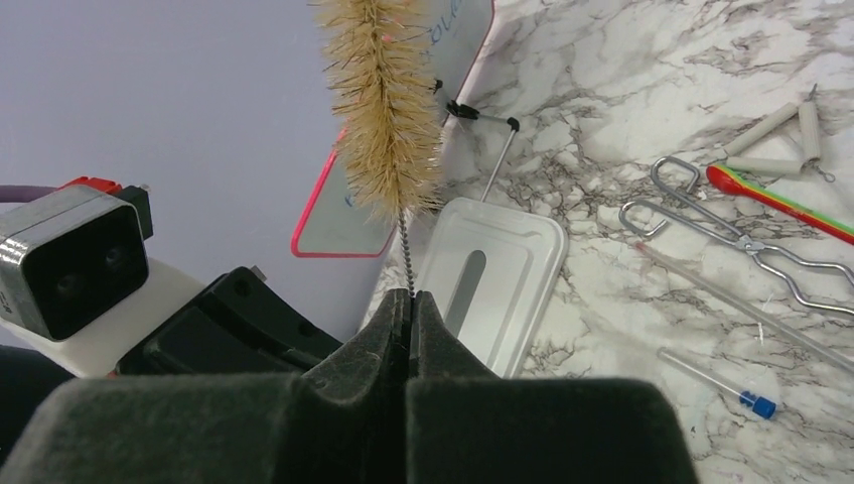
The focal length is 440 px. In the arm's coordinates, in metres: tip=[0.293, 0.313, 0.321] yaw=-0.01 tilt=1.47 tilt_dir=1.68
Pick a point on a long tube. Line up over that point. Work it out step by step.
Long tube: pixel (763, 407)
Spot straight below the gripper: (735, 407)
Offset right in the image ≈ 0.019 m
Offset up in the image ≈ -0.004 m
Image right, in the arm's axes = (cos(yaw), sin(yaw)) = (cos(-0.01), sin(-0.01)) = (1.000, -0.010)
Image up, in the arm's axes = (-sin(yaw), cos(yaw)) = (0.010, 1.000)
Move = offset right · image right + offset up · image up = 0.019 · (1.000, -0.010) + (-0.004) · (0.010, 1.000) = (0.019, -0.004) m
New position = tip + move = (0.293, 0.313) + (0.019, -0.004) = (0.312, 0.309) m
Length of the move = √(0.019² + (-0.004)²) = 0.019 m
Lined up already (within 0.02 m)? 0.019 < 0.02, so yes
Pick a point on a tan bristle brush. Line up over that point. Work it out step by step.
Tan bristle brush: pixel (381, 78)
Spot straight below the gripper: (735, 407)
Offset right in the image ≈ 0.044 m, after correcting for the viewing angle (in raw pixels, the point is left of the landing spot)
Offset up in the image ≈ 0.033 m
Image right, in the arm's axes = (cos(yaw), sin(yaw)) = (cos(-0.01), sin(-0.01)) = (1.000, -0.010)
Image up, in the arm's axes = (-sin(yaw), cos(yaw)) = (0.010, 1.000)
Move = offset right · image right + offset up · image up = 0.044 · (1.000, -0.010) + 0.033 · (0.010, 1.000) = (0.044, 0.033) m
New position = tip + move = (0.293, 0.313) + (0.044, 0.033) = (0.337, 0.346) m
Length of the move = √(0.044² + 0.033²) = 0.055 m
Lined up already (within 0.02 m)? 0.055 ≥ 0.02, so no
